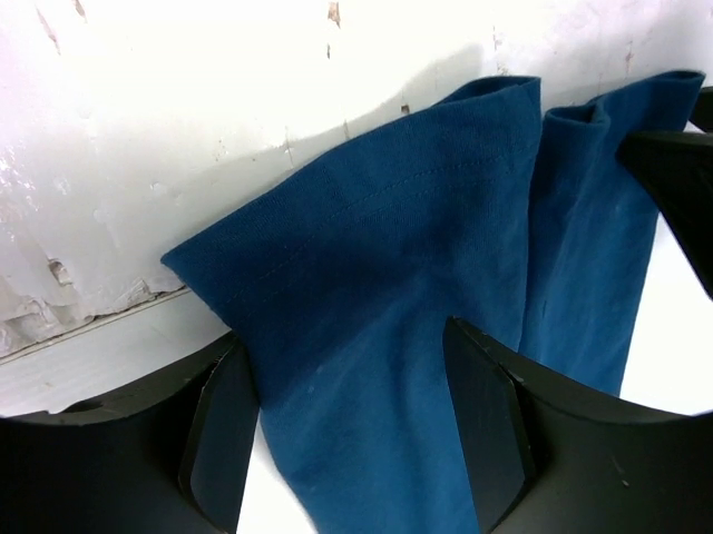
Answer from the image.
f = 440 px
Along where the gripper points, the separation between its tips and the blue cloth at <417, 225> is 1.0 inches.
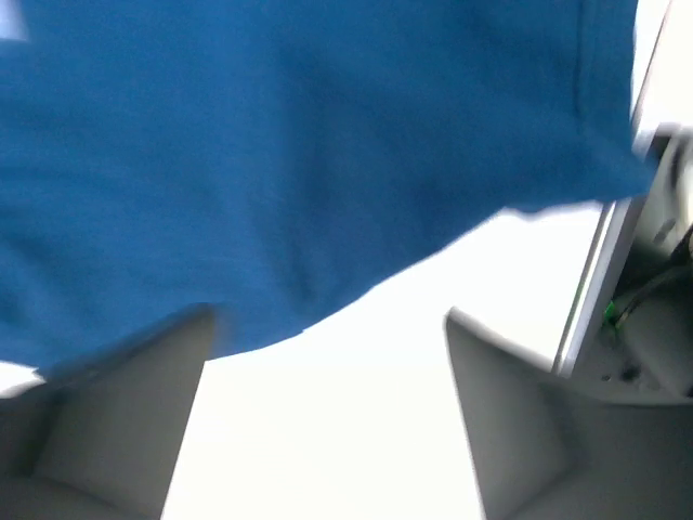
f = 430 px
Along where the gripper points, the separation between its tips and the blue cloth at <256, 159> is 2.9 inches.
